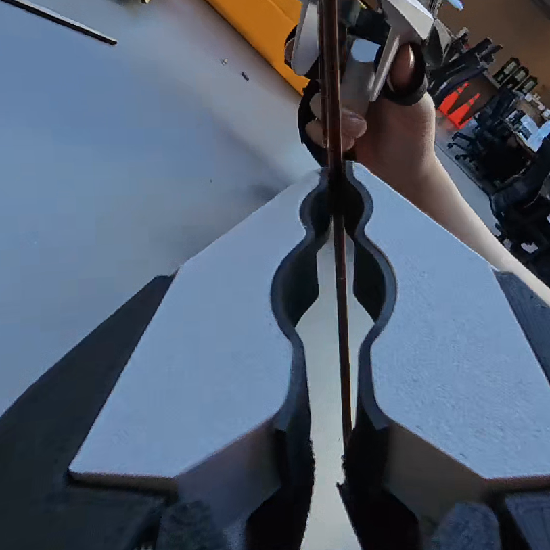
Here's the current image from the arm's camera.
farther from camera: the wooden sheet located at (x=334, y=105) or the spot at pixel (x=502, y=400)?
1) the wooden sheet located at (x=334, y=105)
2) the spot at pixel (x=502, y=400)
1
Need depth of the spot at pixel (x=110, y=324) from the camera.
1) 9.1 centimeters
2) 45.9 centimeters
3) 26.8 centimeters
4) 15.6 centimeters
1
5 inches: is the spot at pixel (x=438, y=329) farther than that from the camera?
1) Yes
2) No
2
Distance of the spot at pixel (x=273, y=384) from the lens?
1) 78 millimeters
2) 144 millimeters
1
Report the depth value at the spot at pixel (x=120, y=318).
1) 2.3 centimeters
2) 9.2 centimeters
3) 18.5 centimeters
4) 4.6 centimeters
2
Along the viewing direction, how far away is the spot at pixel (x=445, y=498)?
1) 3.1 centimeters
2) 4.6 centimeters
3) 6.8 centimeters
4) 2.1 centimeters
3
